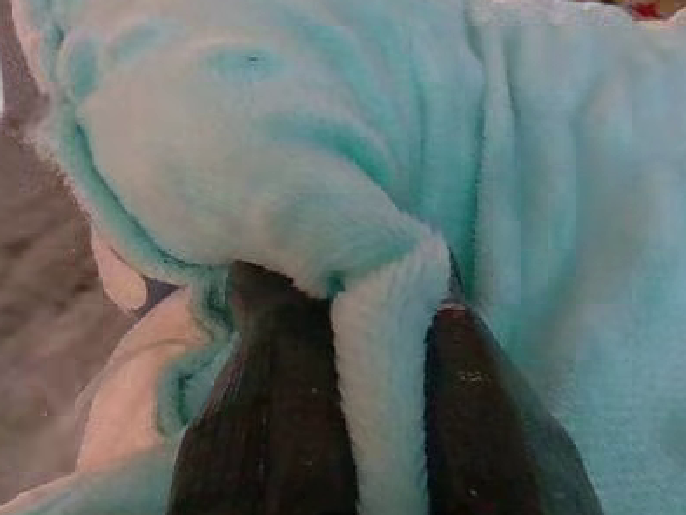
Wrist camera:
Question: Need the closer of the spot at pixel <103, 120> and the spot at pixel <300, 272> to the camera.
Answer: spot at pixel <300, 272>

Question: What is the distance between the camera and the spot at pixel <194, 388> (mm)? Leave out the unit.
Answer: 107

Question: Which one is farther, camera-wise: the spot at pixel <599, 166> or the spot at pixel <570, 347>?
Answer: spot at pixel <599, 166>

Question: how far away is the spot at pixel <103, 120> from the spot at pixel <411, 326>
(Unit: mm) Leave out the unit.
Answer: 53

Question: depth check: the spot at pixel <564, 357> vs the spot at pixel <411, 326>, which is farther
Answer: spot at pixel <564, 357>

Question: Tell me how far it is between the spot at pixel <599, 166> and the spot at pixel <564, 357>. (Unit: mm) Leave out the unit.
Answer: 41

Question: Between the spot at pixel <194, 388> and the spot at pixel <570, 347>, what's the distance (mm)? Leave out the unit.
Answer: 55

